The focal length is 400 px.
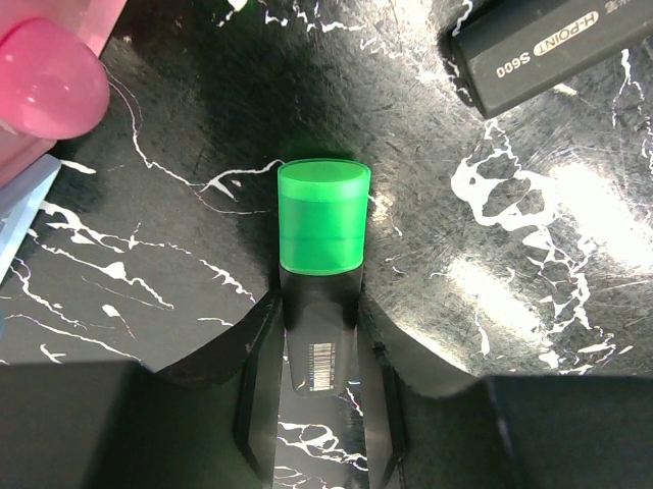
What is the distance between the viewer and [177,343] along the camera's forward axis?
6.42 inches

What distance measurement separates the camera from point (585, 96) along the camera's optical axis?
0.113 metres

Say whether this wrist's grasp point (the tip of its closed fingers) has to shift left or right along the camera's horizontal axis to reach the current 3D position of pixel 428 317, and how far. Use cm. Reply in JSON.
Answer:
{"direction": "right", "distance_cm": 4.3}

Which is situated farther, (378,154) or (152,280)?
(152,280)

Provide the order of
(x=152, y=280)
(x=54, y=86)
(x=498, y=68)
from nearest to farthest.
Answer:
(x=54, y=86), (x=498, y=68), (x=152, y=280)

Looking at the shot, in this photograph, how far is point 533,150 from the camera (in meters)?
0.122

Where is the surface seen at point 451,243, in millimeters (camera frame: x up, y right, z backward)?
(2, 44, -142)

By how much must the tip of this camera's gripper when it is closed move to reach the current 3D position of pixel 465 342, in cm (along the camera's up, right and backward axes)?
(-2.3, 6.3, -2.6)

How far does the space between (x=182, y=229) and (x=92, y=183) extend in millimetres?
29

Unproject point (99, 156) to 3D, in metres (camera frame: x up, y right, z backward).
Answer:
(0.027, -0.066, -0.114)

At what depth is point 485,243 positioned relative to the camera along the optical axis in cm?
14.3

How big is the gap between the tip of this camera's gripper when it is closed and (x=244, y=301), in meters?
0.030

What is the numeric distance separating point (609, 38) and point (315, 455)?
22.6cm

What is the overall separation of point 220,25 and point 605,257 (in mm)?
154

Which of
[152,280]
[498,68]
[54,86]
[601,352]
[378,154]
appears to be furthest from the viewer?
[601,352]

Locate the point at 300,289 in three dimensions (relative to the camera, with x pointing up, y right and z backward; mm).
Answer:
(-13, -9, -125)

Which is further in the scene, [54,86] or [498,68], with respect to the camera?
[498,68]

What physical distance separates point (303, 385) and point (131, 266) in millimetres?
79

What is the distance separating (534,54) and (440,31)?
2.4 cm

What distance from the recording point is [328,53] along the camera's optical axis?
10.3 cm

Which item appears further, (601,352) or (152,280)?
(601,352)

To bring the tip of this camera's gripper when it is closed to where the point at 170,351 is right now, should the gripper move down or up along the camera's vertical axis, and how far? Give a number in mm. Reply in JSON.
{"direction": "down", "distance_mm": 24}

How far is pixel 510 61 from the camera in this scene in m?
0.095

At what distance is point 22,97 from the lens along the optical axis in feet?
0.202

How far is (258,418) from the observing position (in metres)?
0.077

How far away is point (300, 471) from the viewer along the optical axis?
0.235 m

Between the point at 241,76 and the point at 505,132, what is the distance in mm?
78
